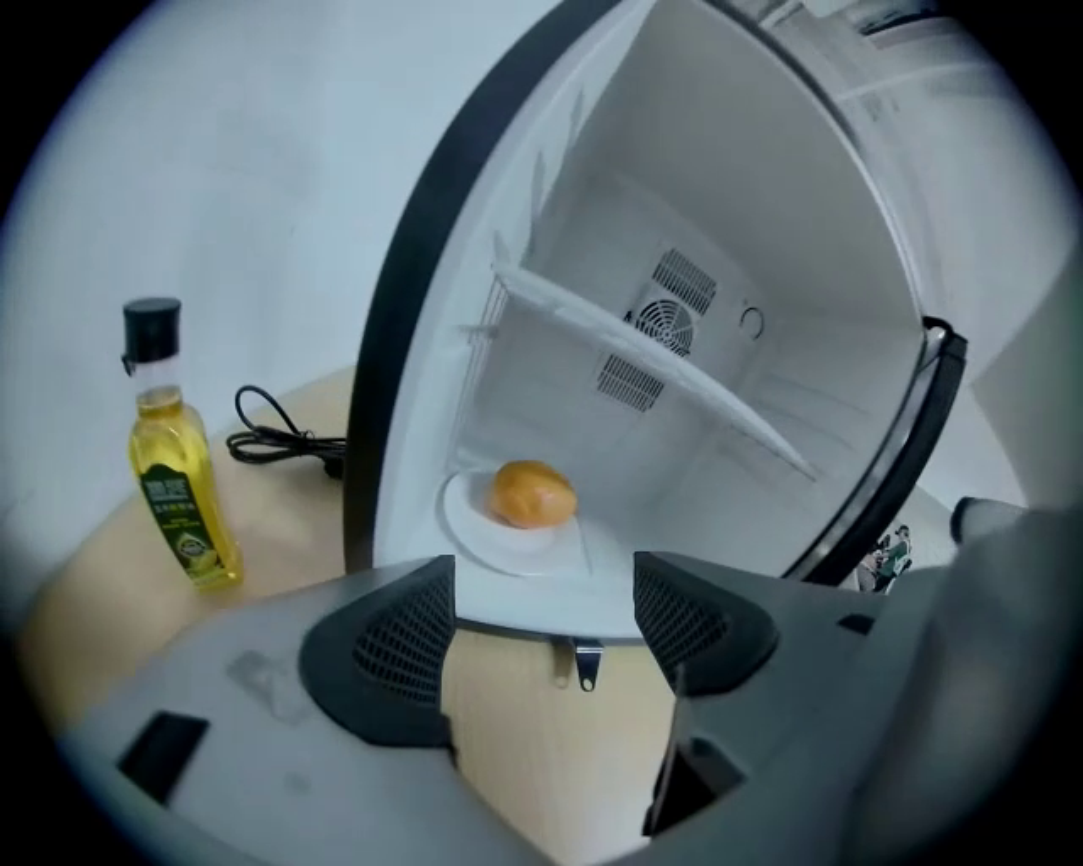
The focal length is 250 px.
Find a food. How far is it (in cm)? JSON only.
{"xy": [532, 494], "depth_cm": 23.6}
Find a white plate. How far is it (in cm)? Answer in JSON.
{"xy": [550, 552], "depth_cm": 24.9}
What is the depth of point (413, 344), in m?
0.076
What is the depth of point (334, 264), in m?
0.305
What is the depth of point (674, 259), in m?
0.235
